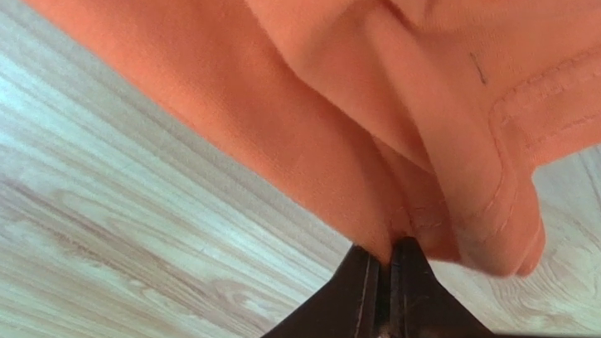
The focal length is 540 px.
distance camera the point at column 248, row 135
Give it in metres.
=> 0.129 metres.
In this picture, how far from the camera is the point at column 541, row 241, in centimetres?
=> 16.4 centimetres.
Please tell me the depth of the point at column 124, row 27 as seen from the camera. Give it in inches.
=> 4.6 inches.
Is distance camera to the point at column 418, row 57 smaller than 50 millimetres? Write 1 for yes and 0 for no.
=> 0
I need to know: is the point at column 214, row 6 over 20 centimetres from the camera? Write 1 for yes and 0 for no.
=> 0
